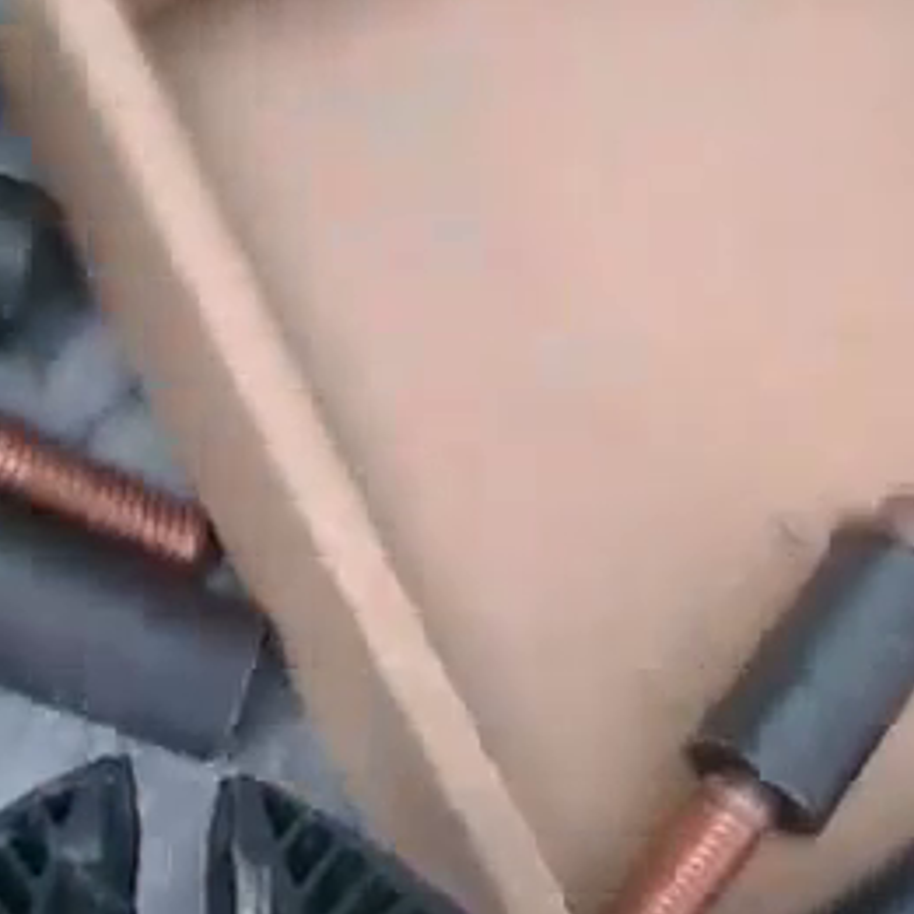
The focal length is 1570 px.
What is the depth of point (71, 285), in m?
0.188
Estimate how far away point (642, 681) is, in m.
0.206
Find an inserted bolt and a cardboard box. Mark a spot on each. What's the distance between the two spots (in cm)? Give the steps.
Inserted bolt: at (828, 681), depth ≈ 19.5 cm
Cardboard box: at (562, 239), depth ≈ 21.3 cm
Offset in the image plane ≈ 6.5 cm
Depth offset = 21.3 - 19.5 = 1.8 cm
Total distance = √(offset in the image plane² + depth offset²) = √(6.5² + 1.8²) = 6.7 cm
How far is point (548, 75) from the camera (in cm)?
21.5
